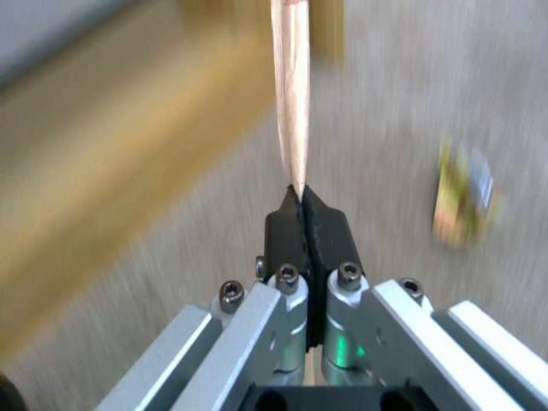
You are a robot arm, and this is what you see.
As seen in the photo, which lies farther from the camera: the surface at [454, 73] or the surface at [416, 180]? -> the surface at [454, 73]
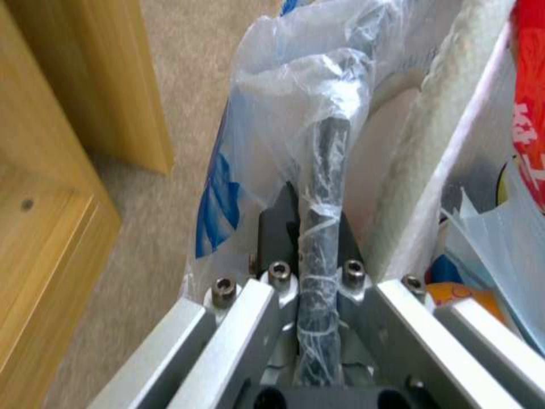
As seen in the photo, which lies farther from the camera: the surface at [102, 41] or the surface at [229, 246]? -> the surface at [102, 41]
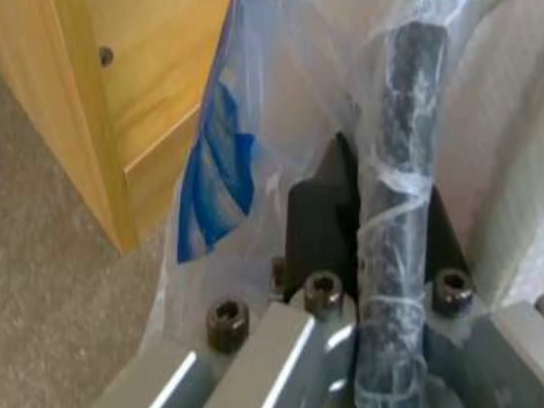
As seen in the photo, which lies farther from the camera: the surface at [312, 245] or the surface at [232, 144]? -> the surface at [232, 144]
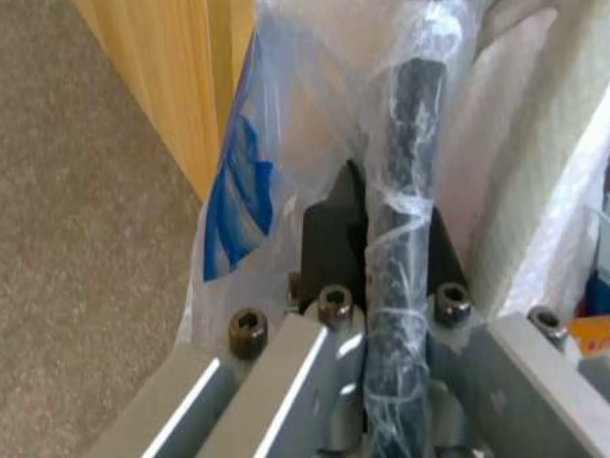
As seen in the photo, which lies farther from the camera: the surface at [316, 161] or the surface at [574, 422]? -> the surface at [316, 161]
